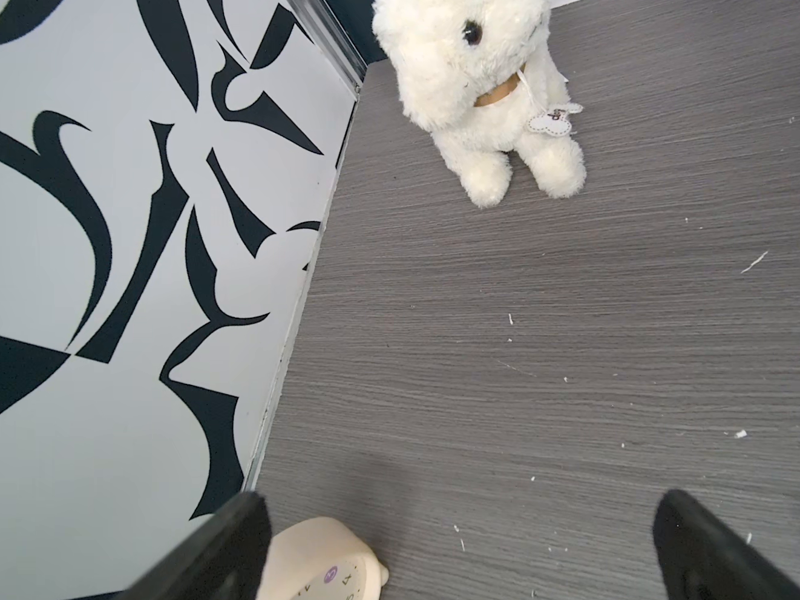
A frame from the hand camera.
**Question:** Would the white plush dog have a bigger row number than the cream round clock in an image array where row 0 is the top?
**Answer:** no

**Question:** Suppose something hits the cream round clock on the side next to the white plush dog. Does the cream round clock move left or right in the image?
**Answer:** left

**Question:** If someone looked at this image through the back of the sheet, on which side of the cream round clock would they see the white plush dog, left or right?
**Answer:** left

